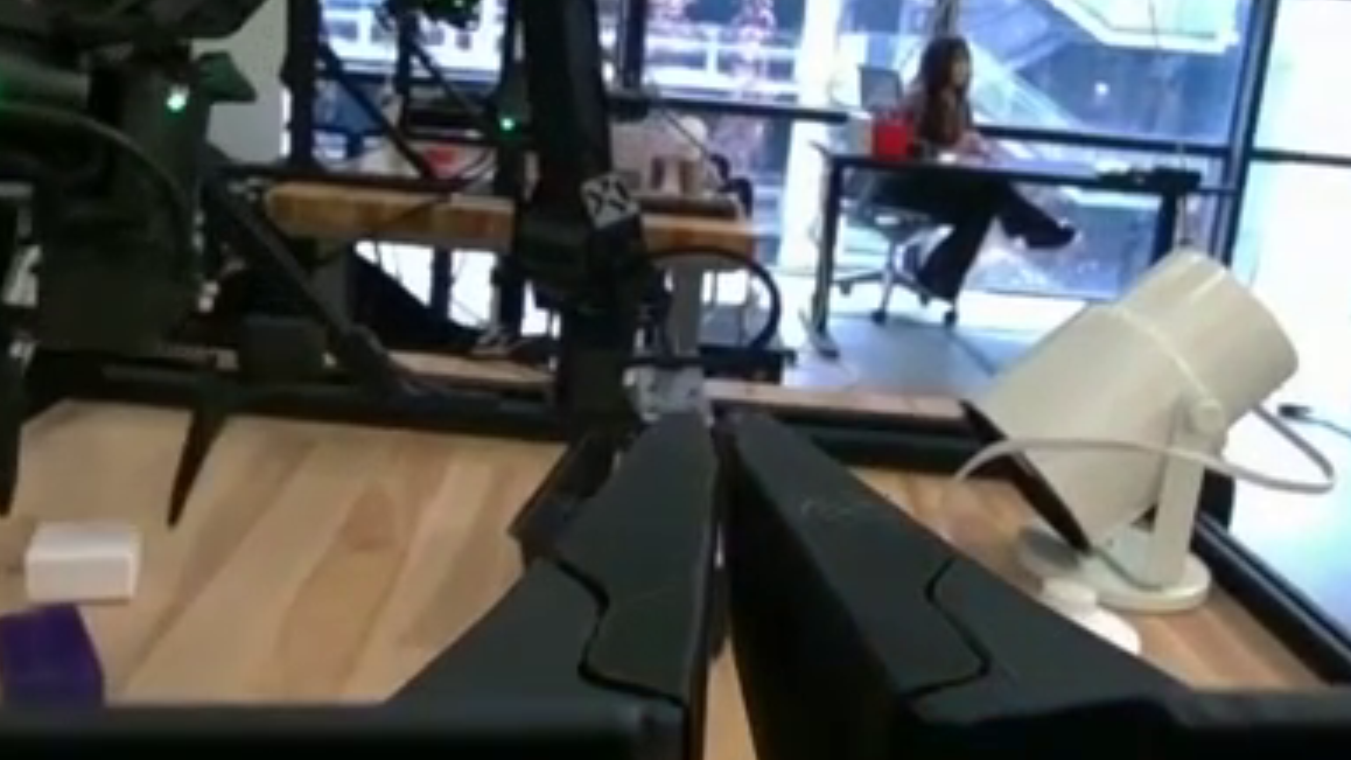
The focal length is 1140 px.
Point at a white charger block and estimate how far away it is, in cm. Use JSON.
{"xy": [85, 555], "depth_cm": 51.1}
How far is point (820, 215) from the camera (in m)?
4.04
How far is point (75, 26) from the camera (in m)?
0.47
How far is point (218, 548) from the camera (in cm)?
57.8
